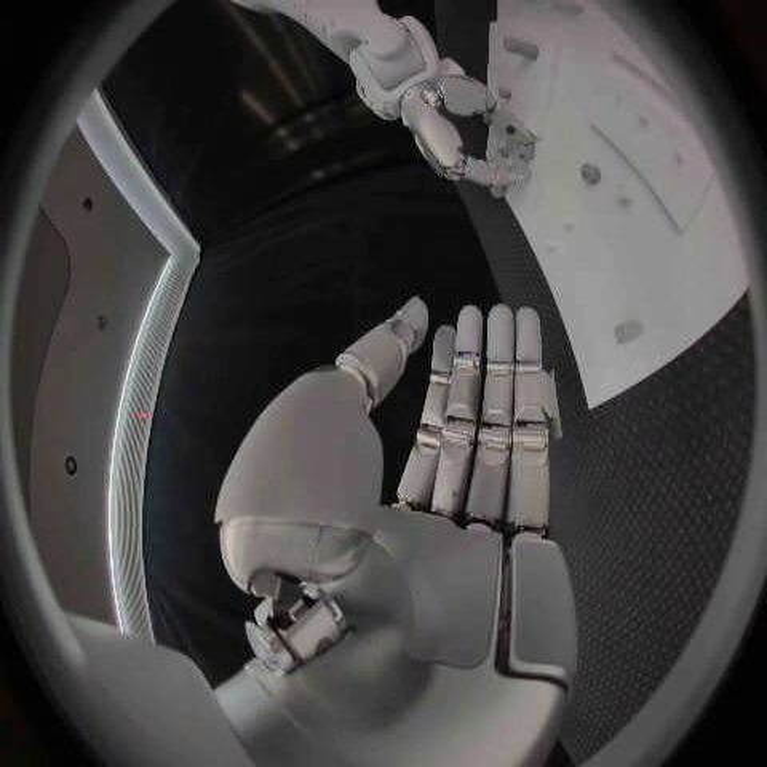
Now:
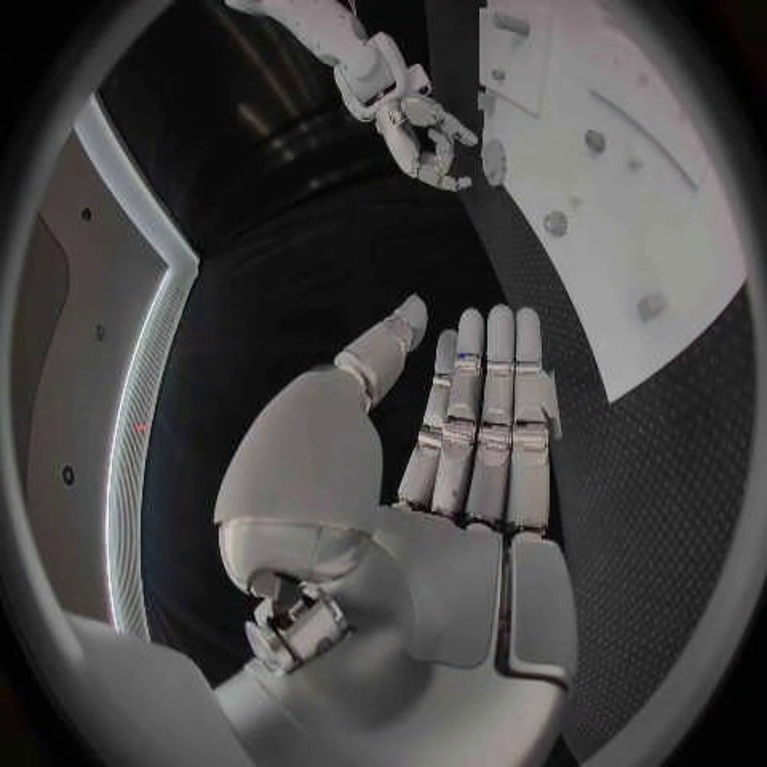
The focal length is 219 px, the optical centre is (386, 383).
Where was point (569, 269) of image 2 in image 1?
[559, 285]
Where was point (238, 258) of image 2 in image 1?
[240, 246]
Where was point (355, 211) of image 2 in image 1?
[357, 205]
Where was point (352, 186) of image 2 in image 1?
[354, 178]
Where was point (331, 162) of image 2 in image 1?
[334, 154]
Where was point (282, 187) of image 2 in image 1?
[284, 178]
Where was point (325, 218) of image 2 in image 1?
[327, 210]
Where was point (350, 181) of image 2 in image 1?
[353, 173]
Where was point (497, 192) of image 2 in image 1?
[498, 203]
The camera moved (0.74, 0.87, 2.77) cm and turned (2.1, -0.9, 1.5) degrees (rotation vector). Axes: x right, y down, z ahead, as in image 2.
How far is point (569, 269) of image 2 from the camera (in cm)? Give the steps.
Match in image 1: (559, 285)
Lens distortion: too large to triangulate
Depth by eye ~ 18.6 cm
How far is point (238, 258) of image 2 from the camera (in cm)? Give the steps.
Match in image 1: (240, 246)
Lens distortion: too large to triangulate
Depth by eye ~ 112.9 cm
